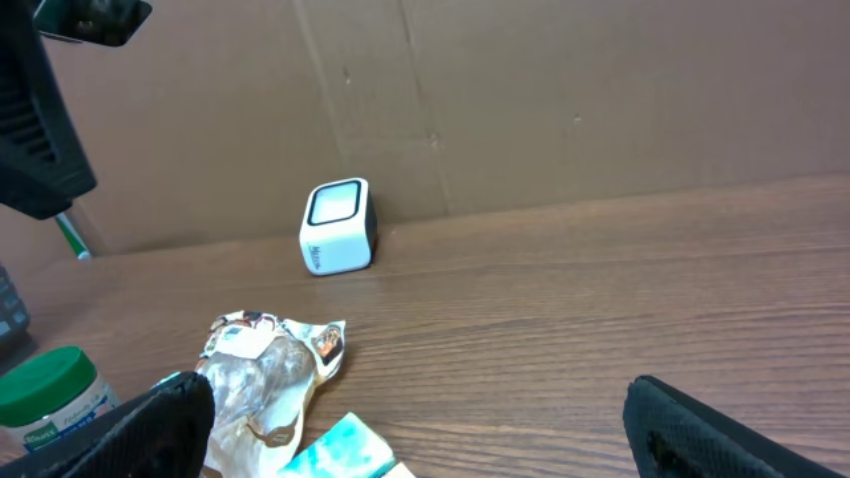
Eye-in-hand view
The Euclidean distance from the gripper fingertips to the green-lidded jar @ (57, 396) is 37.6 centimeters.
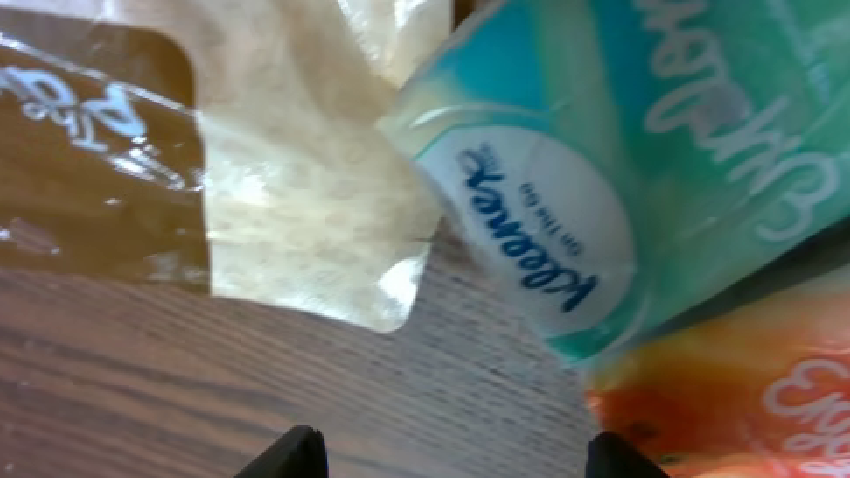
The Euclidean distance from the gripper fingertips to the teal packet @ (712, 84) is 6.8 centimeters.
